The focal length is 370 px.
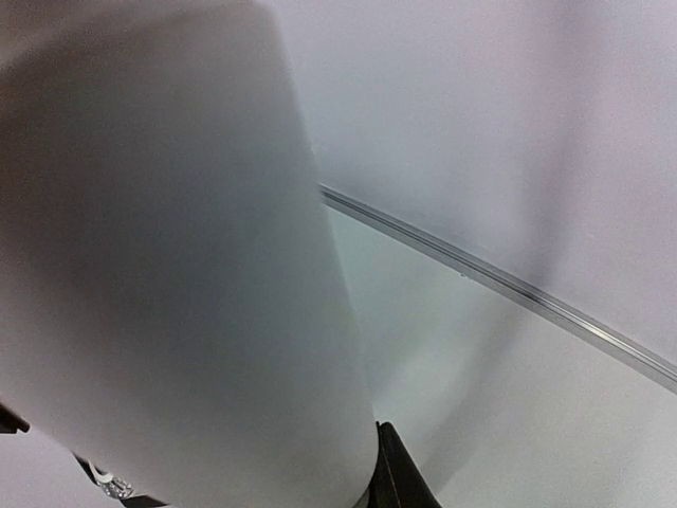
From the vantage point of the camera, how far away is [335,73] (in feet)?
1.474

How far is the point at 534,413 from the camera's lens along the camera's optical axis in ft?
0.901

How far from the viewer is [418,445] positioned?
0.282 m

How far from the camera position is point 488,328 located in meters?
0.354

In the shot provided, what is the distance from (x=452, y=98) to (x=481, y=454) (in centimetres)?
34.4

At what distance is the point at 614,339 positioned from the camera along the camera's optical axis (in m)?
0.312

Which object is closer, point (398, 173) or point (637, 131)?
point (637, 131)

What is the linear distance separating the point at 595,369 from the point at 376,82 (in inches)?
15.97

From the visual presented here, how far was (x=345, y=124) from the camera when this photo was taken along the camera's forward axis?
499mm

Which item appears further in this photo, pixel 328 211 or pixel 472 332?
pixel 328 211

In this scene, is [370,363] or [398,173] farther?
[398,173]

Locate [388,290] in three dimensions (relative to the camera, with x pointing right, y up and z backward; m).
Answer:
(0.068, -0.042, -0.423)

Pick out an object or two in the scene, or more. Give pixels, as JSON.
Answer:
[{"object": "pipe", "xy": [179, 296]}]

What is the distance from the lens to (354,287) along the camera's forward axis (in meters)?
0.436

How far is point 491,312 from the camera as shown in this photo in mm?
368

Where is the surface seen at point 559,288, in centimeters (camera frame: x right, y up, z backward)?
(26.6, -3.9, -36.7)

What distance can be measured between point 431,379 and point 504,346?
84mm

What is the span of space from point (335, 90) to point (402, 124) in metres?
0.117
